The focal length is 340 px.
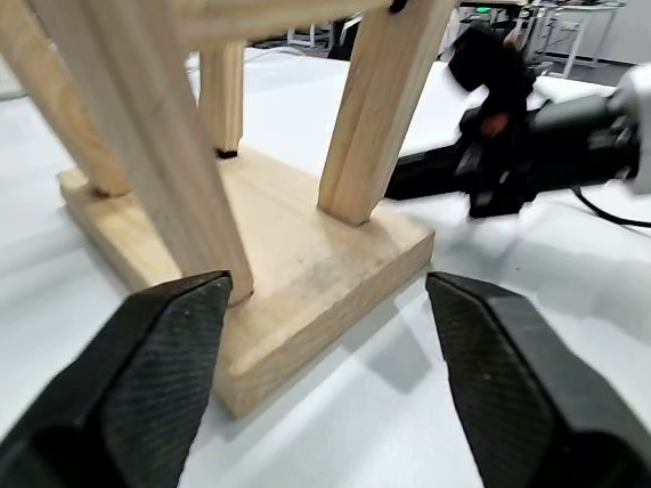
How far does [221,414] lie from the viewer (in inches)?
5.14

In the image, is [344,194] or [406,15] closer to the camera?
[406,15]

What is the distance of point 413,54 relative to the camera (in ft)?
0.502

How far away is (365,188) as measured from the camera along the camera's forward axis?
191 mm

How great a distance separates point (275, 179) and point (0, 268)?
176 mm

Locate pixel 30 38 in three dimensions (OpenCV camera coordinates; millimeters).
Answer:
(-140, -98, 167)

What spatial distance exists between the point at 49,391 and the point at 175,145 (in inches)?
2.53

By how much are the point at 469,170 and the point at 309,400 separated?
152mm

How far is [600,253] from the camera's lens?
21.9 centimetres

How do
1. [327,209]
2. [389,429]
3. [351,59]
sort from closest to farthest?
[389,429] → [351,59] → [327,209]

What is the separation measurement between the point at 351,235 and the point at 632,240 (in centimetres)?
19.3

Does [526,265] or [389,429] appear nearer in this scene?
[389,429]

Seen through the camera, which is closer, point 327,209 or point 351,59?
point 351,59

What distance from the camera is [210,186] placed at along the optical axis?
0.352 ft

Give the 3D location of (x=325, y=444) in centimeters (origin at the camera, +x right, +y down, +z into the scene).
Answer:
(0.0, 7.2, 12.1)

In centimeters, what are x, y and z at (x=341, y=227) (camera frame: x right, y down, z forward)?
(0.9, -0.9, 20.2)

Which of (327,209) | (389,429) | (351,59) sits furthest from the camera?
(327,209)

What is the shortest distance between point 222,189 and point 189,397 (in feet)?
0.213

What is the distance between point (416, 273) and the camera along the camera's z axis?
0.664 feet

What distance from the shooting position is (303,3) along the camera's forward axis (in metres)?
0.113

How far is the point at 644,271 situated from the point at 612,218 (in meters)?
0.060

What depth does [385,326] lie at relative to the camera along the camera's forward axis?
0.552ft

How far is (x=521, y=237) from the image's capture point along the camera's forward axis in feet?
0.764
